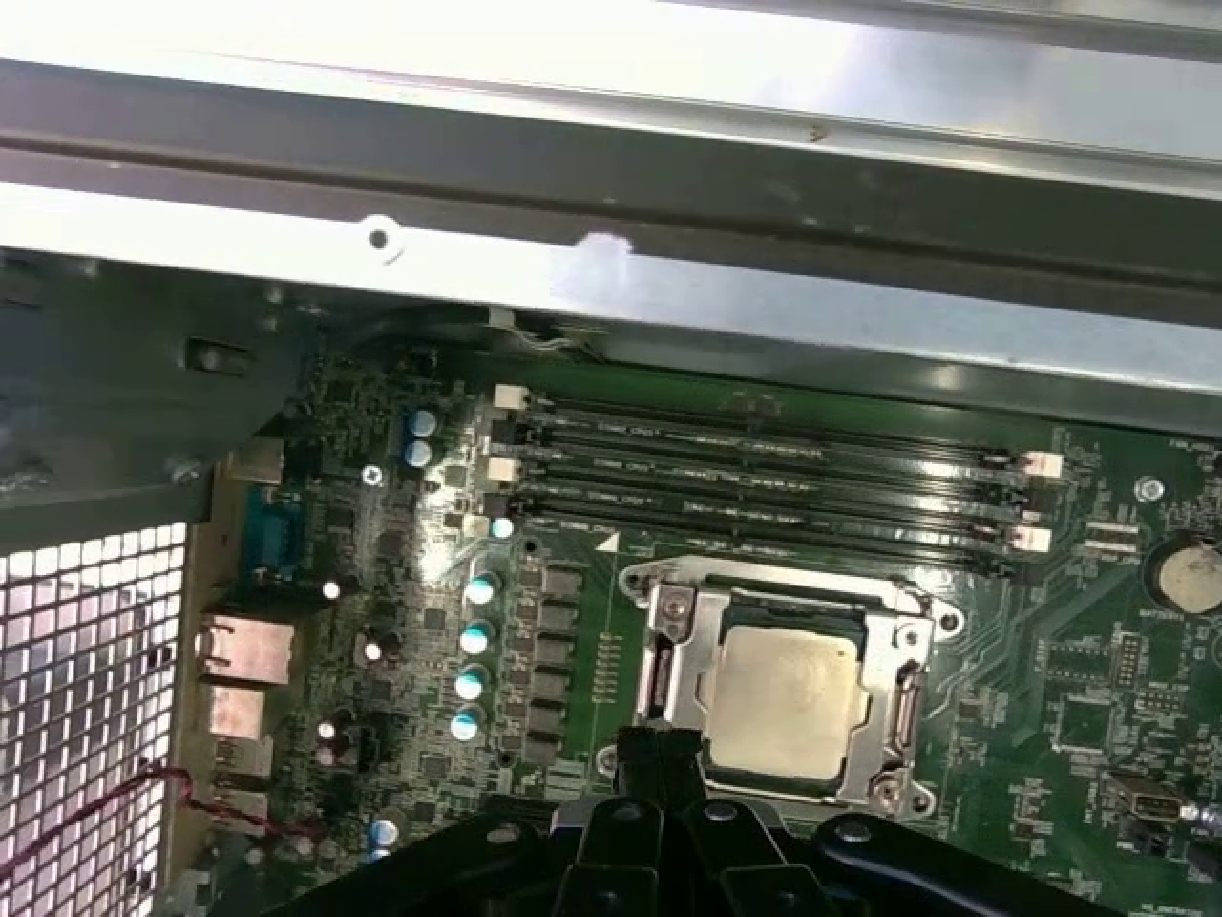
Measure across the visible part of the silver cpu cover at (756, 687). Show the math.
Actual size ≈ 8.1 cm
Endpoints: (641, 673), (918, 708)
Size in pixels = √((918 − 641)² + (708 − 673)²) = 279 px
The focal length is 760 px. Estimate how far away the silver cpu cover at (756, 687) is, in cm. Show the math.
Depth = focal length × actual size ÷ size in pixels = 760 × 8.1 ÷ 279 = 22.1 cm
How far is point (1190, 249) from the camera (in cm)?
7.3
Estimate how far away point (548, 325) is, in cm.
19.9
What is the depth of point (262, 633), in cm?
20.2
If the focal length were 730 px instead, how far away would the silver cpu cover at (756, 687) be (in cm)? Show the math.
Depth = focal length × actual size ÷ size in pixels = 730 × 8.1 ÷ 279 = 21.2 cm
